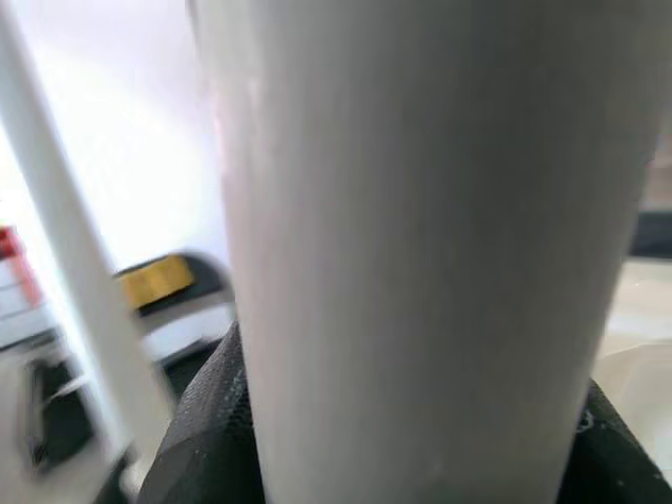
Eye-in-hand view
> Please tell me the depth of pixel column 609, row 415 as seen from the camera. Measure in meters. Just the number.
0.066
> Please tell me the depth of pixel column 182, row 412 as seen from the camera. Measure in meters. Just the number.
0.064
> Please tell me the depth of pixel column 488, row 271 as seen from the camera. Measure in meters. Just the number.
0.047
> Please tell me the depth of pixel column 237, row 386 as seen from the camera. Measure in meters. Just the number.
0.064
